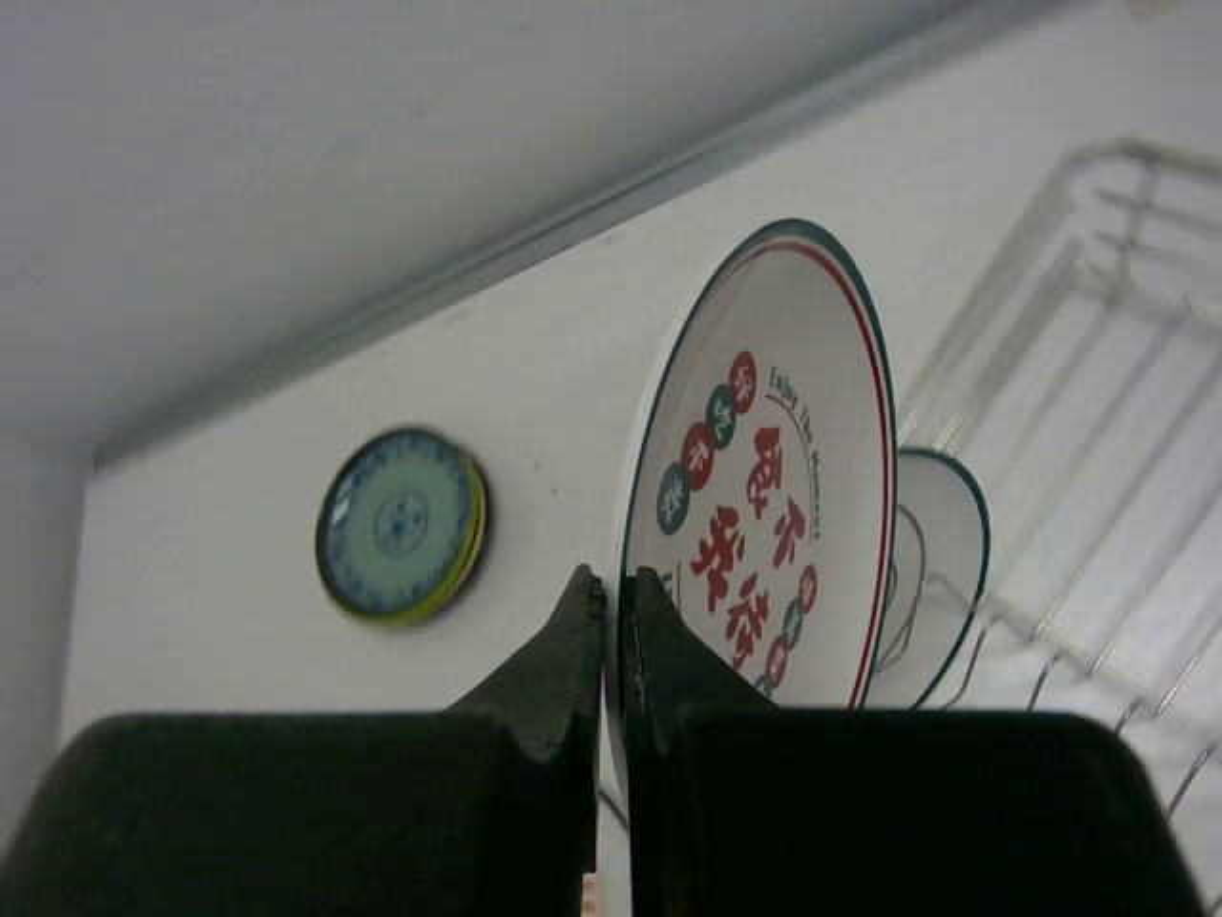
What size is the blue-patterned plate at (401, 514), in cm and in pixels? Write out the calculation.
Physical span ≈ 14.4 cm
Edges: (371, 620), (426, 431)
Apparent span = sqrt((426 - 371)^2 + (620 - 431)^2) = 197 px
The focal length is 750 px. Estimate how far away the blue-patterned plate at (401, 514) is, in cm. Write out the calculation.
Depth = focal length * physical span / apparent span = 750 * 14.4 / 197 = 54.8 cm
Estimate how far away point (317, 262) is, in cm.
68.2
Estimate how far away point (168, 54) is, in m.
0.50
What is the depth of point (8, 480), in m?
0.84
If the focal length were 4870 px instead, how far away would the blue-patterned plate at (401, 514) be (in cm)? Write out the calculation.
Depth = focal length * physical span / apparent span = 4870 * 14.4 / 197 = 356.0 cm
